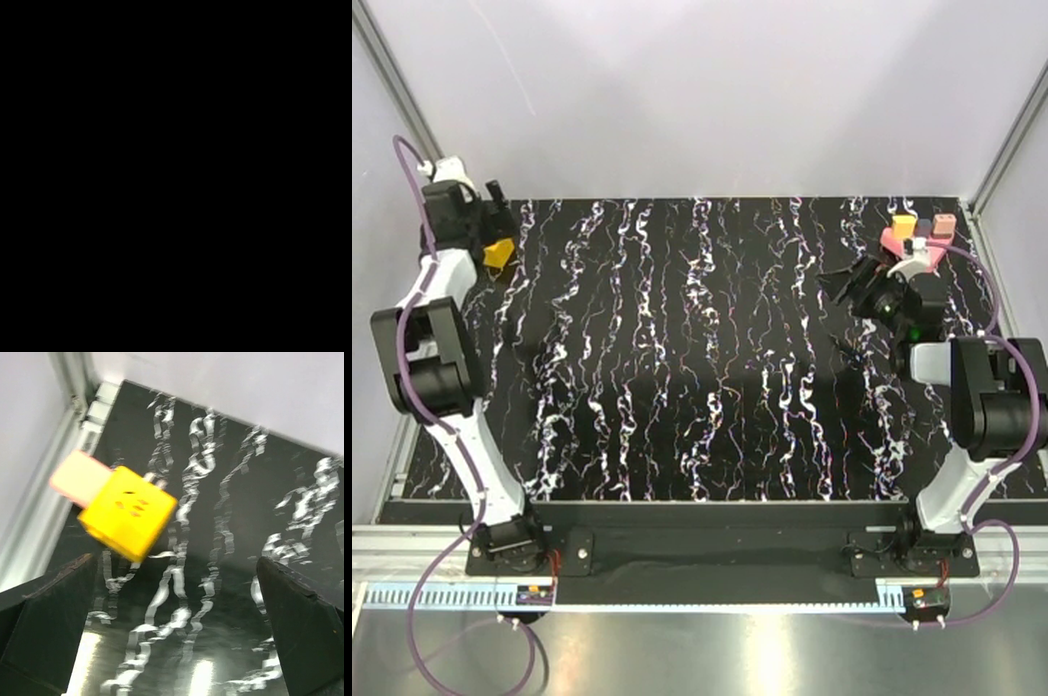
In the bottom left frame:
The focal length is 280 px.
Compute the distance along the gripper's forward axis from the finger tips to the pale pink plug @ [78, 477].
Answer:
109 millimeters
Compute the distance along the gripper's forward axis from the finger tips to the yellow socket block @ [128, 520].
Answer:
72 millimeters
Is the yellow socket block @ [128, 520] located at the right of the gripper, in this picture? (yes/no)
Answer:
no
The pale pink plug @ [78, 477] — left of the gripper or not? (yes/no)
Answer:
yes
